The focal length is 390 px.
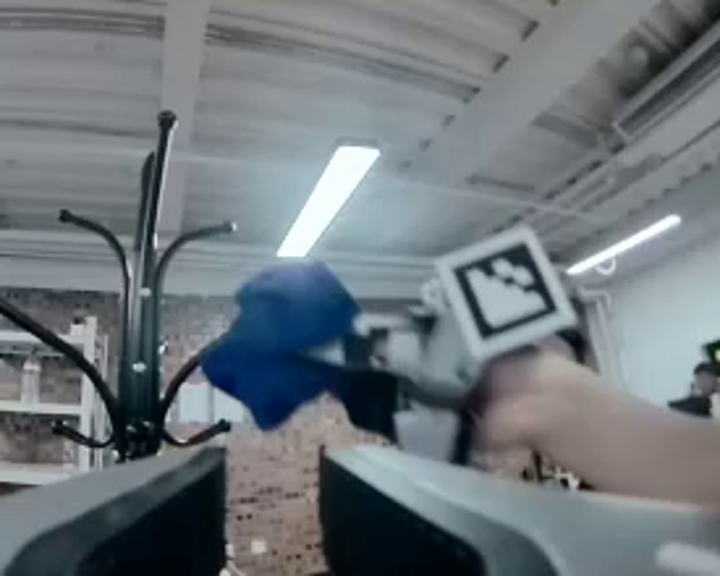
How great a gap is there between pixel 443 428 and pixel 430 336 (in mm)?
60

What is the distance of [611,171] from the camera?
2.52 m

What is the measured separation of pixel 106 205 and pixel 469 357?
9.603ft

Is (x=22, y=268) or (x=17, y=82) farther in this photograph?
(x=22, y=268)

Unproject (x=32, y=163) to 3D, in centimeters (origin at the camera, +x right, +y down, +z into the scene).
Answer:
(-196.6, -76.1, 179.7)

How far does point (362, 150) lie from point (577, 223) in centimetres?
279.3

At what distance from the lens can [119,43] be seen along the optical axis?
1.28 metres

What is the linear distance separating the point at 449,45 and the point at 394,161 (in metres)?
0.92

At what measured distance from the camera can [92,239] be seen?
2.13 meters

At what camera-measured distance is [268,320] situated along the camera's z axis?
0.25 meters

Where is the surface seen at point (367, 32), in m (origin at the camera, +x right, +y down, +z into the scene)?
(0.082, -1.114, 1.567)

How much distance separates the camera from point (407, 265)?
3.29 metres

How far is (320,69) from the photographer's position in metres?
1.72

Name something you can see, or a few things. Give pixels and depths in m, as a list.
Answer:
- rack [153,281]: 0.424 m
- cloth [276,331]: 0.246 m

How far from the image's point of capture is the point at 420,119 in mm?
2208

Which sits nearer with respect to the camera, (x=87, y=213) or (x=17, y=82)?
(x=17, y=82)

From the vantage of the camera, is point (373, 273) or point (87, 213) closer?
point (87, 213)

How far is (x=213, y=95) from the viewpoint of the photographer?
5.641 feet
